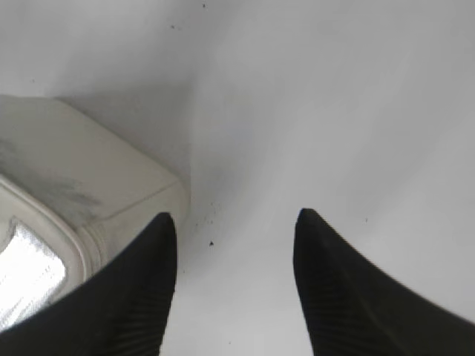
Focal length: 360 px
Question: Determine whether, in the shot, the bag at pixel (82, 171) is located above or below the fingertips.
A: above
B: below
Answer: A: above

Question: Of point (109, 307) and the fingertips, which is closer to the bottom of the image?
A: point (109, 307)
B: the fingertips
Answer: A: point (109, 307)

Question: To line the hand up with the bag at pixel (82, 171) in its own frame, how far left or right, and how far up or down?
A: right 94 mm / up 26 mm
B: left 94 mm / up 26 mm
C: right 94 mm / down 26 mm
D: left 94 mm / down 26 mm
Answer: D: left 94 mm / down 26 mm

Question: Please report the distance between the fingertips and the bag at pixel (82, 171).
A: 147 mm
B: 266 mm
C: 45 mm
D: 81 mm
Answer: A: 147 mm

